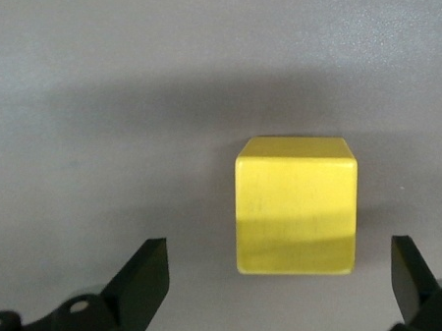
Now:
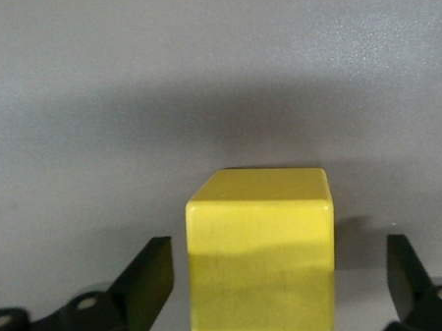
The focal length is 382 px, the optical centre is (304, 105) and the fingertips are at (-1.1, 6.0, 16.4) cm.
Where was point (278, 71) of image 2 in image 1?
[306, 52]
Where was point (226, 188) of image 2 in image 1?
[266, 148]
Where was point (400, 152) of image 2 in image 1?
[410, 126]
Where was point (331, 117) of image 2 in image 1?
[351, 94]
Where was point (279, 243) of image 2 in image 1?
[312, 192]
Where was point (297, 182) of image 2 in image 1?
[324, 146]
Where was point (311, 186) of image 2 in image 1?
[337, 148]
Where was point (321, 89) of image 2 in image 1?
[343, 70]
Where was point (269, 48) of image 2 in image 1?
[299, 32]
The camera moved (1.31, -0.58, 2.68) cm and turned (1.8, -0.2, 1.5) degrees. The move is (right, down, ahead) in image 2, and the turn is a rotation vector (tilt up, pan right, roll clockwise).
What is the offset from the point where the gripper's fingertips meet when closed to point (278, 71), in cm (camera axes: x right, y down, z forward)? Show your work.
Same point in image 1: (306, 52)
Lens distortion: small
Corrected for the turn = (306, 52) rotated by (-1.8, 0.2, -1.5) degrees = (306, 64)
Shift in x = 306 - 278 = 28 px
Pixels from centre = 306 - 304 = 2 px
Depth = (focal length * move right - pixels from centre * move ahead) / shift = (382 * 1.31 - 2 * 2.68) / 28 = (500.42 - 5.36) / 28 = 495.06 / 28 = 17.7 cm
Right of the camera = (x - centre x) * depth / focal length = (278 - 304) * 17.7 / 382 = -1.2 cm
Down from the camera = (y - centre y) * depth / focal length = (71 - 105) * 17.7 / 382 = -1.6 cm
Offset = (right, down, depth) - fingertips = (-1.2, -1.6, 17.7) - (-1.1, 6.0, 16.4) = (-0.1, -7.6, 1.3) cm
Between the fingers? no
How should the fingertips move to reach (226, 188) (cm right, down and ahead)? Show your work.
Same point in image 1: (266, 148)
Lens distortion: small
Corrected for the turn = (266, 148) rotated by (-1.8, 0.2, -1.5) degrees = (268, 161)
Shift in x = 268 - 226 = 42 px
Pixels from centre = 268 - 304 = -36 px
Depth = (focal length * move right - pixels from centre * move ahead) / shift = (382 * 1.31 - (-36) * 2.68) / 42 = (500.42 - (-96.48)) / 42 = 596.9 / 42 = 14.2 cm
Right of the camera = (x - centre x) * depth / focal length = (226 - 304) * 14.2 / 382 = -2.9 cm
Down from the camera = (y - centre y) * depth / focal length = (188 - 105) * 14.2 / 382 = 3.1 cm
Offset = (right, down, depth) - fingertips = (-2.9, 3.1, 14.2) - (-1.1, 6.0, 16.4) = (-1.8, -2.9, -2.2) cm
Between the fingers? no
